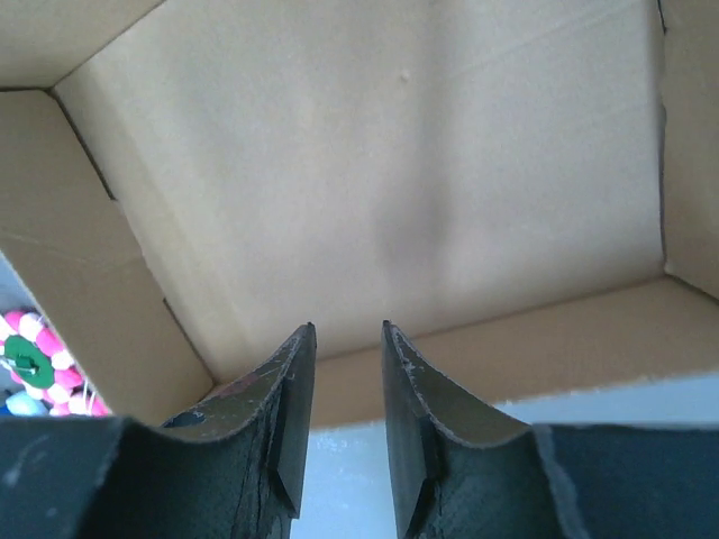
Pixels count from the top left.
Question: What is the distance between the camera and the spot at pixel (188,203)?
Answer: 221 millimeters or so.

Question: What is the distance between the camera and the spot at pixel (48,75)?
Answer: 202 millimeters or so.

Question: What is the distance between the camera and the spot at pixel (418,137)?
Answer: 177 millimeters or so.

